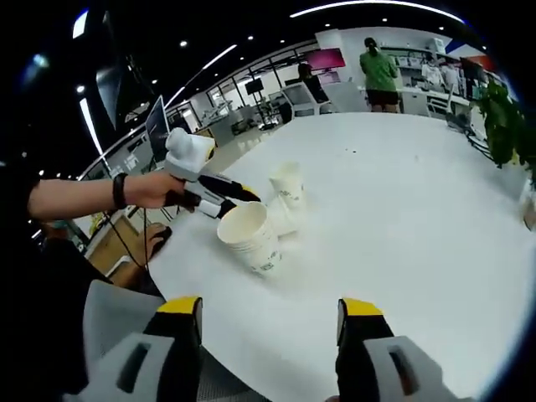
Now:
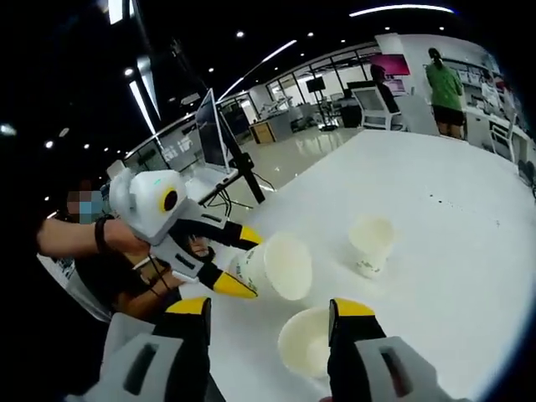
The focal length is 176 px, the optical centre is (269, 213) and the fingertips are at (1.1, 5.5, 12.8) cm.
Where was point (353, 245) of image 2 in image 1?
[274, 179]
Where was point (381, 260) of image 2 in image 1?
[297, 187]
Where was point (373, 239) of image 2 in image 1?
[285, 172]
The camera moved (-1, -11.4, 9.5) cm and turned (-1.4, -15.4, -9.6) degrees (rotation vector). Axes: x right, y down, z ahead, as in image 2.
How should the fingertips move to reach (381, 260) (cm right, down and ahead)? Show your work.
Match in image 1: (297, 187)
Lens distortion: too large to triangulate
Estimated depth ≈ 21.9 cm
Right of the camera ≈ 16.8 cm
Down from the camera ≈ 6.9 cm
Offset = (right, down, depth) − fingertips = (16.8, 6.9, 21.9) − (1.1, 5.5, 12.8) = (15.7, 1.4, 9.1) cm
Would closing now pinch that exact spot? no
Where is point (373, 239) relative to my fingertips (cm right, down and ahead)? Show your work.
Match in image 1: (285, 172)
Lens distortion: too large to triangulate
Estimated depth ≈ 22.2 cm
Right of the camera ≈ 15.0 cm
Down from the camera ≈ 3.8 cm
Offset = (right, down, depth) − fingertips = (15.0, 3.8, 22.2) − (1.1, 5.5, 12.8) = (13.9, -1.7, 9.4) cm
Would closing now pinch that exact spot? no
